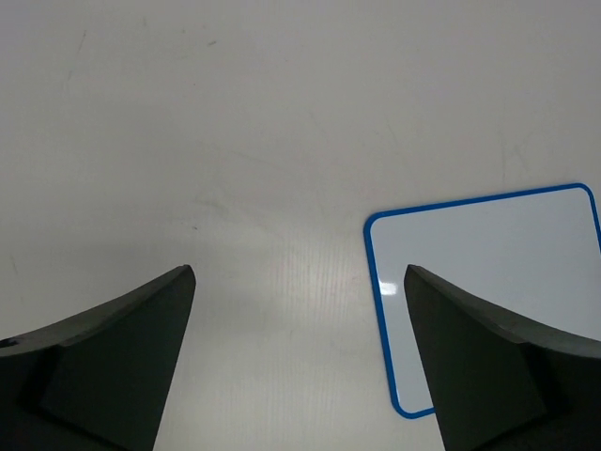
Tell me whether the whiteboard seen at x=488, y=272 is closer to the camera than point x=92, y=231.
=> no
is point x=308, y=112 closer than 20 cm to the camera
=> no
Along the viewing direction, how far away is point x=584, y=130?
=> It's roughly 0.452 m from the lens.
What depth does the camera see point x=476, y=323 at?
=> About 0.090 m from the camera.
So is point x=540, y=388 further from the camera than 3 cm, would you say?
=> yes
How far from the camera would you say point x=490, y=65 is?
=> About 0.433 m from the camera.
